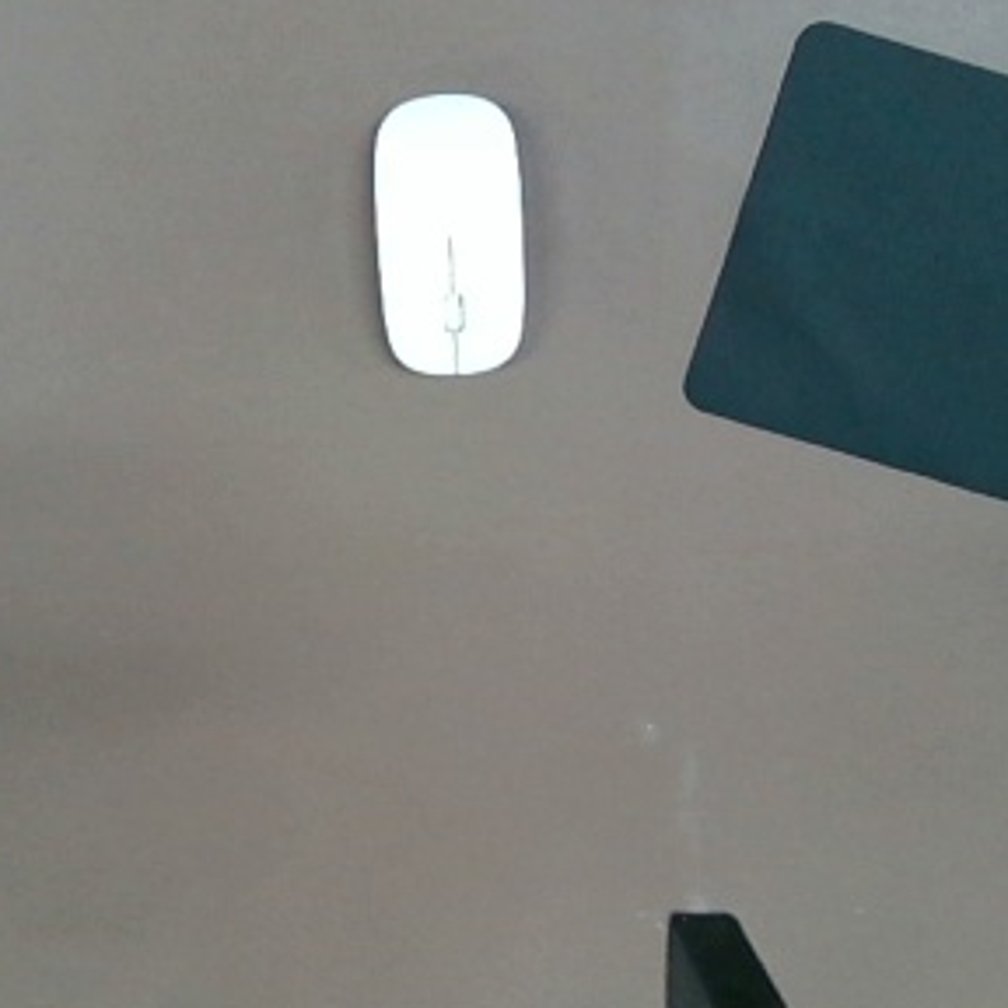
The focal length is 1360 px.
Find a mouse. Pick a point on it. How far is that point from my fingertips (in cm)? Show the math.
Where the fingertips would meet: at (272, 944), depth ≈ 16.4 cm
Mouse: at (453, 190), depth ≈ 54.4 cm
Forward = object depth - fingertip depth = 54.4 - 16.4 = 38.0 cm
Right of the fingertips ≈ 4.9 cm
Down from the fingertips ≈ -15.9 cm
Straight-line distance = √(forward² + right² + down²) = √(38.0² + 4.9² + (-15.9)²) = 41.5 cm
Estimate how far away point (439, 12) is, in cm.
54.6
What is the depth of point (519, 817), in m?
0.603
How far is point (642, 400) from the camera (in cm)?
56.8
